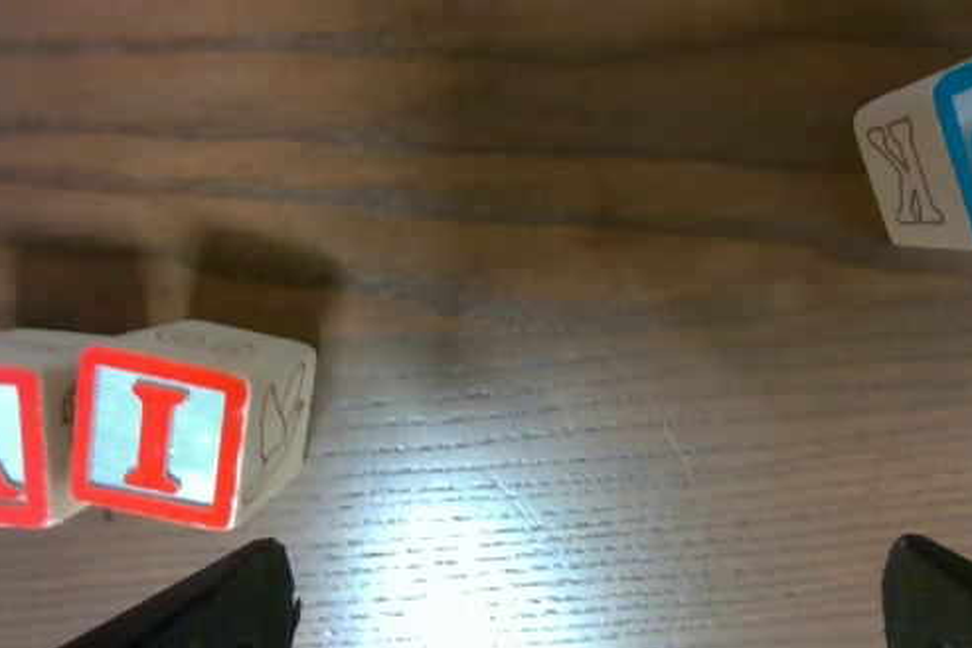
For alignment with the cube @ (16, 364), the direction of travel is left.
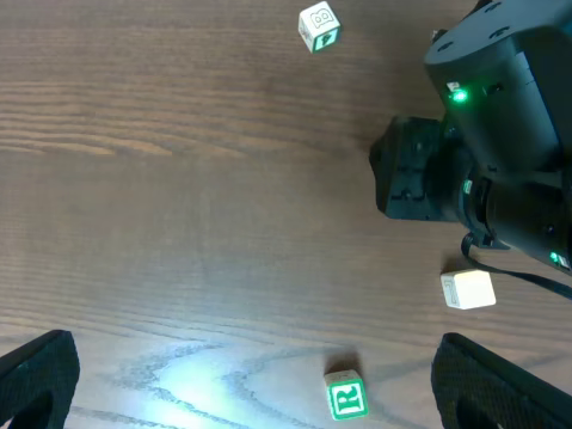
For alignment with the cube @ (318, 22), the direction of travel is right.
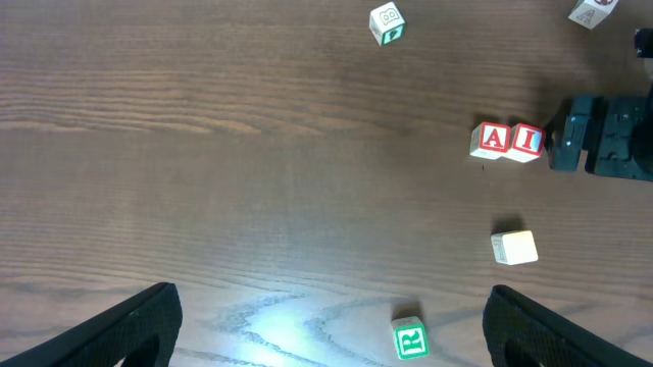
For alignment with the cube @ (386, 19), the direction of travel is right.
